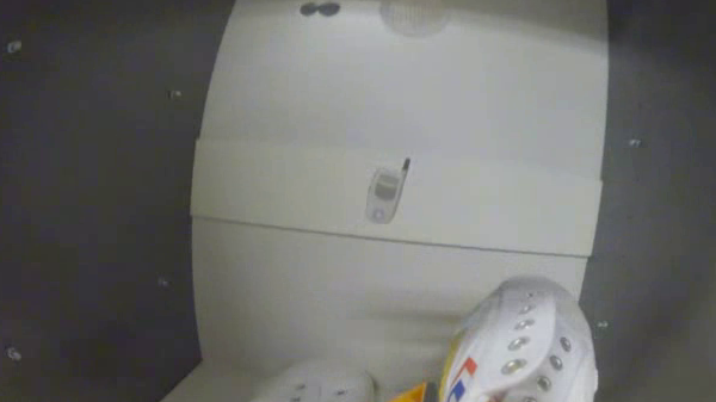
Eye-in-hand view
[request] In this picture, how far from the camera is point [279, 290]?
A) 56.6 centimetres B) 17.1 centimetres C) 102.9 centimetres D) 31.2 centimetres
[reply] D
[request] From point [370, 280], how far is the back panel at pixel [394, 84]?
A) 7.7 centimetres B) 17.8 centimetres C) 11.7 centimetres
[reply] B
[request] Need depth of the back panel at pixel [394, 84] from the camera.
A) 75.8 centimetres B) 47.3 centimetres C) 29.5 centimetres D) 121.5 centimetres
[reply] C
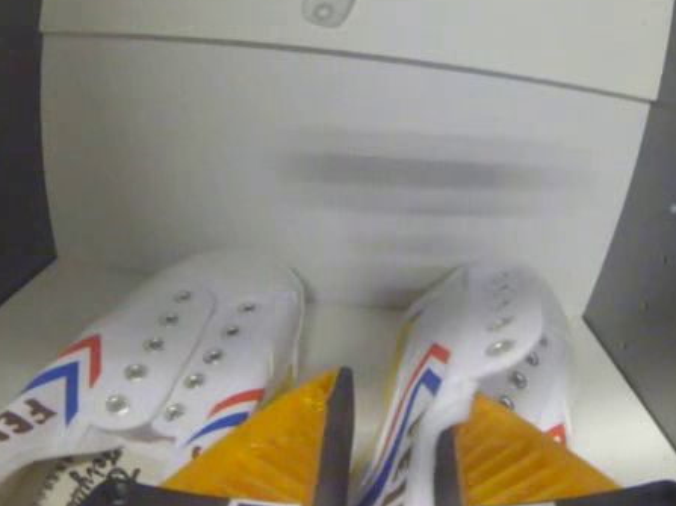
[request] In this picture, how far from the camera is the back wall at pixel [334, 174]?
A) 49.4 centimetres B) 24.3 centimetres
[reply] B
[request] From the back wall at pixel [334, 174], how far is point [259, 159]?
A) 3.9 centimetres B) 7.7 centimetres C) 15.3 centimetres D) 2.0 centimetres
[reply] A
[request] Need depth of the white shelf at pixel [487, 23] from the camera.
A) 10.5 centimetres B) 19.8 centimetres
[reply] B
